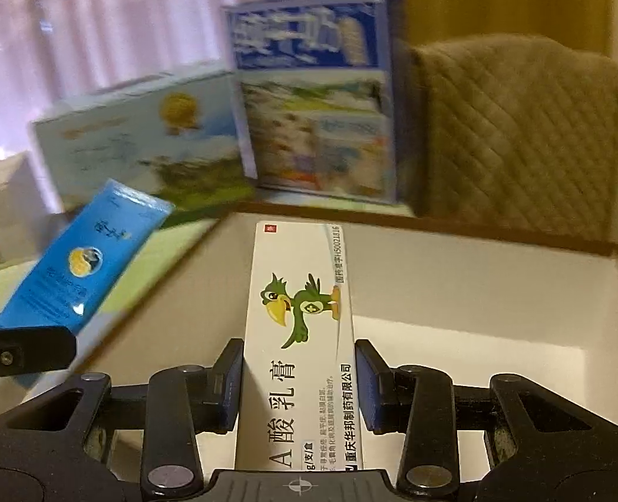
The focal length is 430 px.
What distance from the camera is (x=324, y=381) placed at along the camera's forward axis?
128 millimetres

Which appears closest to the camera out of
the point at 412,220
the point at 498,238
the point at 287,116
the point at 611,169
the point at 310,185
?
the point at 498,238

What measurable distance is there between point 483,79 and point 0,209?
29.30 inches

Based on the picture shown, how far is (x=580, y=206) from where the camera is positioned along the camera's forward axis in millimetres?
720

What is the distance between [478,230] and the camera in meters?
0.328

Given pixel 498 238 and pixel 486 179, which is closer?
pixel 498 238

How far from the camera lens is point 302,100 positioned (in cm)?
55.2

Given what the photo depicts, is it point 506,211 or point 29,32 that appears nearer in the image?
point 506,211

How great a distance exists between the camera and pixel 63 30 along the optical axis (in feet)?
3.927

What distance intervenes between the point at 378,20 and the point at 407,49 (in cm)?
9.7

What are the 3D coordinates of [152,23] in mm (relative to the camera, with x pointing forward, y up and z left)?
(1276, 766, 524)

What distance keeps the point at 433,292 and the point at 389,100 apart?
25.0 centimetres

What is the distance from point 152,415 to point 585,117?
0.808 metres

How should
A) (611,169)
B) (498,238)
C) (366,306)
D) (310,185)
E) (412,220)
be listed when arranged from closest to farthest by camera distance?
(498,238), (412,220), (366,306), (310,185), (611,169)

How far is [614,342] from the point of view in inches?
10.36

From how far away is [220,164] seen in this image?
0.575m

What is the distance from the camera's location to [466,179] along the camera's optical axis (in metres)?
0.664

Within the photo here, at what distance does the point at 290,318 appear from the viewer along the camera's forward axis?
5.63 inches

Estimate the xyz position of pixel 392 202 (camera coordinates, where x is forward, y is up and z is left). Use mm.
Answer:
(582, 65, -112)

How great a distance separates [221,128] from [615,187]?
733 millimetres

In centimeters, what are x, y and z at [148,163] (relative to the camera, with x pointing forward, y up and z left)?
(54.6, 11.4, 21.0)

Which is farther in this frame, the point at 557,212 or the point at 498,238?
the point at 557,212

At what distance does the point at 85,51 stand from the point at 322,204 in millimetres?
1198
